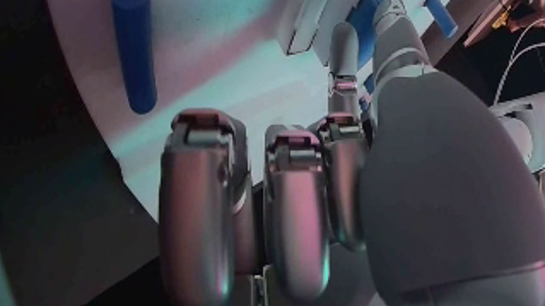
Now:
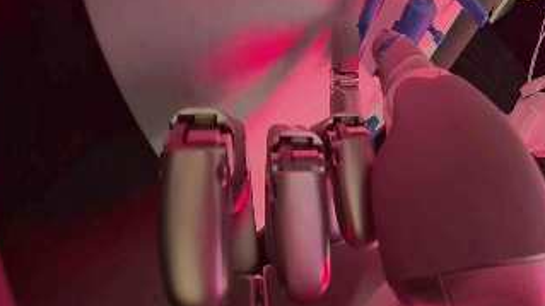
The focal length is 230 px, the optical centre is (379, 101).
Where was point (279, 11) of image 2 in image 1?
out of view
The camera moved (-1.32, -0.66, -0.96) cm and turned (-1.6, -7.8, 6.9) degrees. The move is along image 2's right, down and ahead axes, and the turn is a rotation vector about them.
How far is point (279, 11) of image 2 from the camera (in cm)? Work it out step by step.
Same point in image 1: out of view, so can't triangulate
Depth by eye ~ 9.3 cm
